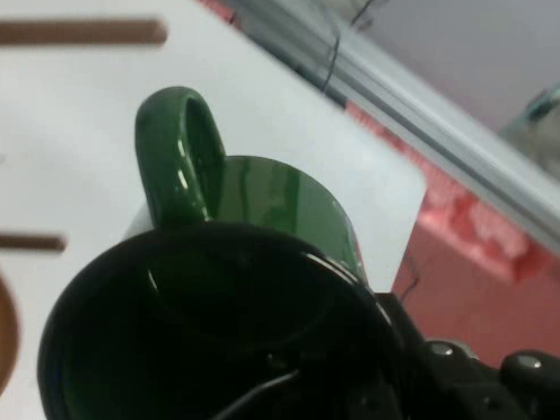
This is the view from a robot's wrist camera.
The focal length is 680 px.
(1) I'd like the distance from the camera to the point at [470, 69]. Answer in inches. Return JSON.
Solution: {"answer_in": 43.2}
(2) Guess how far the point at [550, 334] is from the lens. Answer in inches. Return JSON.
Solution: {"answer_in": 48.7}
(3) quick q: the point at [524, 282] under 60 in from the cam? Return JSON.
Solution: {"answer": true}
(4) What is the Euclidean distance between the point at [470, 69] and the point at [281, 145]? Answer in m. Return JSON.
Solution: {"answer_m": 0.537}
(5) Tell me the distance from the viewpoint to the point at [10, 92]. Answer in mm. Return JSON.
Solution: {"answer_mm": 548}
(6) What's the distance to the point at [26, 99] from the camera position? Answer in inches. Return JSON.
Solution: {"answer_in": 21.7}
